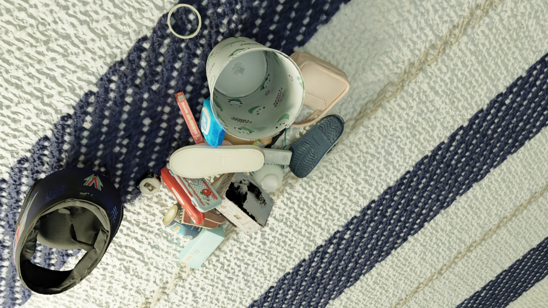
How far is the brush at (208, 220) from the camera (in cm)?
125.1
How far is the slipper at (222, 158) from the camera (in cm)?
113.2
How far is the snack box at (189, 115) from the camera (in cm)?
112.5
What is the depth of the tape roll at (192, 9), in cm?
102.7
